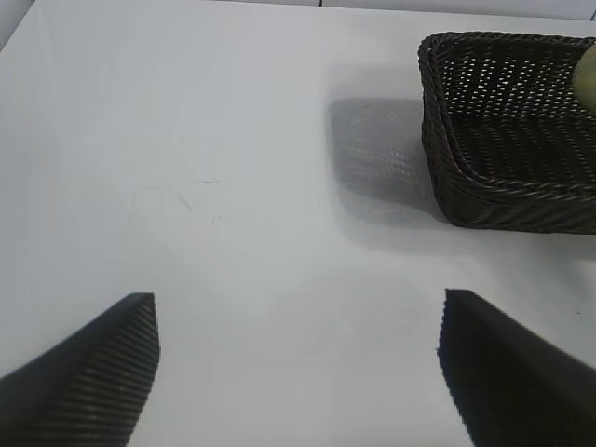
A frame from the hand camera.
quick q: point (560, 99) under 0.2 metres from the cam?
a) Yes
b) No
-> b
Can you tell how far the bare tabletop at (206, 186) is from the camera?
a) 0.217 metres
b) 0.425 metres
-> b
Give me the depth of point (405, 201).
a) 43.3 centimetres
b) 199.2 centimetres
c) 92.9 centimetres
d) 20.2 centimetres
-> a
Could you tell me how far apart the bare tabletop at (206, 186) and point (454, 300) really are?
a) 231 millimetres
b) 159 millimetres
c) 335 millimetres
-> c
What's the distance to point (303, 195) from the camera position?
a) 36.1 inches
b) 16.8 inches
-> b
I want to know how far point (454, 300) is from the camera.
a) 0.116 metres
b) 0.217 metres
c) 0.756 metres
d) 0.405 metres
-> a
